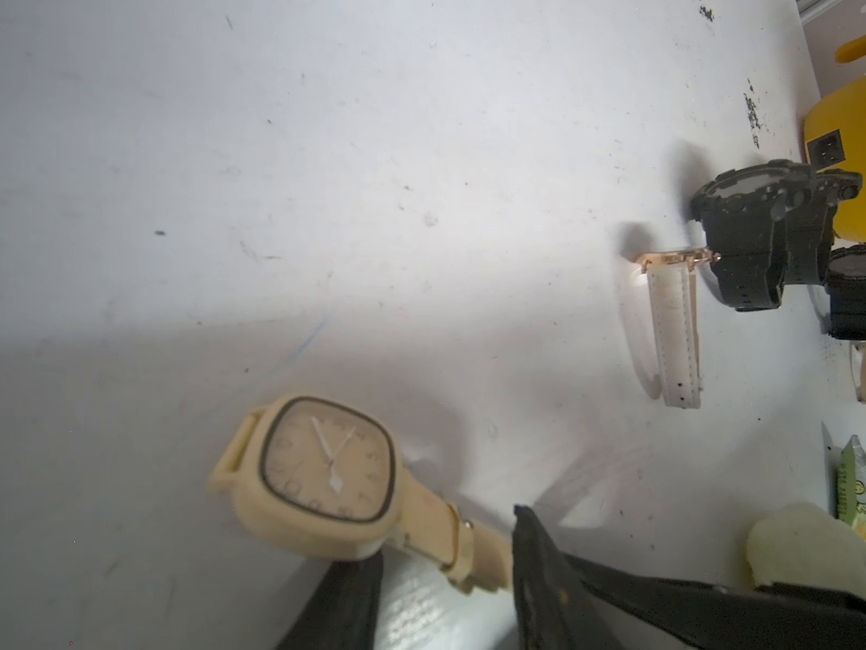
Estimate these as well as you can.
The separation between the fingertips and the cream watch located at x=315, y=507 measures 39 mm.
The straight-line distance between the gripper tips and the strap is 9 mm.
With respect to the gripper tips, the lateral displacement of the white-strapped watch located at x=675, y=332 is 98 mm to the right.
In image space, the end effector points at the white-strapped watch located at x=675, y=332 after moving up.
The white-strapped watch located at x=675, y=332 appears at a camera distance of 155 mm.
